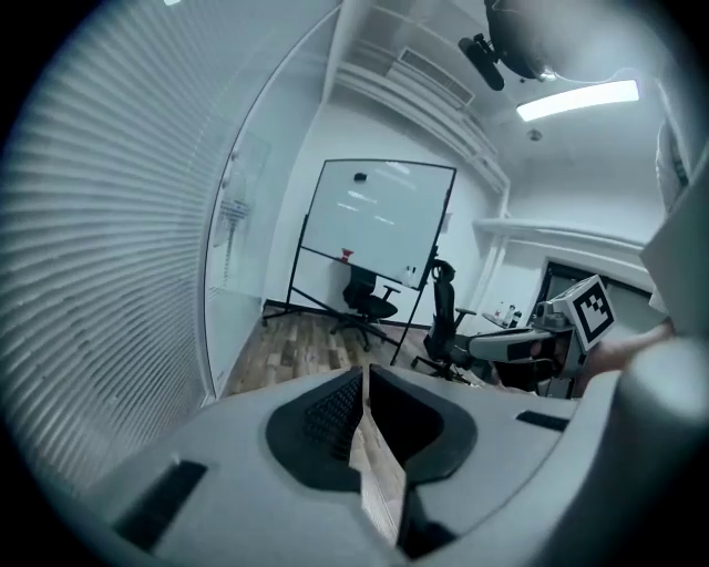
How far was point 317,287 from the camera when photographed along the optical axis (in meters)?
2.028

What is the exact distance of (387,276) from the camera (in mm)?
1215

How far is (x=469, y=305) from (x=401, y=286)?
5.423 feet

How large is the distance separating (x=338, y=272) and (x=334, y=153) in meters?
1.478

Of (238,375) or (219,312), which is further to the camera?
(238,375)

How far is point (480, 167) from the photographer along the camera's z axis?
6.558ft

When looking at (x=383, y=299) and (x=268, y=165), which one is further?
(x=383, y=299)

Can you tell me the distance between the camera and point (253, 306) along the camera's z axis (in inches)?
51.06

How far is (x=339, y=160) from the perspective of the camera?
1366 mm

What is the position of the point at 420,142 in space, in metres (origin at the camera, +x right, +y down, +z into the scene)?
(0.887, -2.093, 1.865)

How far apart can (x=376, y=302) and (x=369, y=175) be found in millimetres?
1303

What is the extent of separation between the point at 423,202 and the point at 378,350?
4.924 ft

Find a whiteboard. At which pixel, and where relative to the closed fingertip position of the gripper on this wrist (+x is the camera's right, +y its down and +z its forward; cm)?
(377, 223), offset (13.5, -55.1, 112.5)

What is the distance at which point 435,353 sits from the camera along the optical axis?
1267 mm

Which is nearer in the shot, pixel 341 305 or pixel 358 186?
pixel 358 186

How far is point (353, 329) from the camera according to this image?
2.047m

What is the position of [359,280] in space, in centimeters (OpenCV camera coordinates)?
(0.7, -6.5, 167.3)

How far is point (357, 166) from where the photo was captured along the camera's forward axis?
4.220 ft
